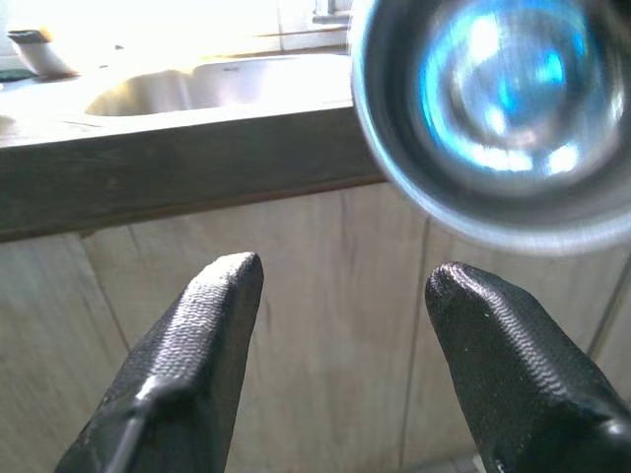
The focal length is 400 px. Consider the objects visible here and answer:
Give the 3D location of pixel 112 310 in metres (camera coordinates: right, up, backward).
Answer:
(-0.234, -0.085, -0.456)

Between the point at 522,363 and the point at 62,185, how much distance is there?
0.397m

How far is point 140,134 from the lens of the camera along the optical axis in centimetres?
34.9

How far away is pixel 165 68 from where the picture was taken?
0.767 metres

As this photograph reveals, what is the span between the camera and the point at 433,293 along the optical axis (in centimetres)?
10.1

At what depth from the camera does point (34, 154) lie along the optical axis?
0.337m

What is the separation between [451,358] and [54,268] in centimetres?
44.1

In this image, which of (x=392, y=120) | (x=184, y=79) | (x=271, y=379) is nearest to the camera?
(x=392, y=120)

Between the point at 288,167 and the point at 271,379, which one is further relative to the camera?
the point at 271,379

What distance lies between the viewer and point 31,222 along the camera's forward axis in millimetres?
369

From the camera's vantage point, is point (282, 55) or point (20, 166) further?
point (282, 55)

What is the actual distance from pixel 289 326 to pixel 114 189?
0.276 m

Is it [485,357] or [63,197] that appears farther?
[63,197]

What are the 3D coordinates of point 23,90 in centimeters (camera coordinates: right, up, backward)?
(-45.3, 22.6, -61.3)

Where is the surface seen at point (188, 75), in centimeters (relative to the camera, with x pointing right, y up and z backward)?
(-25.5, 32.1, -79.1)

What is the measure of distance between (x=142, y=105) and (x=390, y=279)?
1.812 feet

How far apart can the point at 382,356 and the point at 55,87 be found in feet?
2.164

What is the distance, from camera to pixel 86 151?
1.135 ft

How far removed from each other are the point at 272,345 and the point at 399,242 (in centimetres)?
22.0

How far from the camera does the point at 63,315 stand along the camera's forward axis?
44.5 cm

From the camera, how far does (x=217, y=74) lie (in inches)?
31.91

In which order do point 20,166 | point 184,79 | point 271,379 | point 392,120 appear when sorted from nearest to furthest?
1. point 392,120
2. point 20,166
3. point 271,379
4. point 184,79

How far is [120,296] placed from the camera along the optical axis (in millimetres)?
448
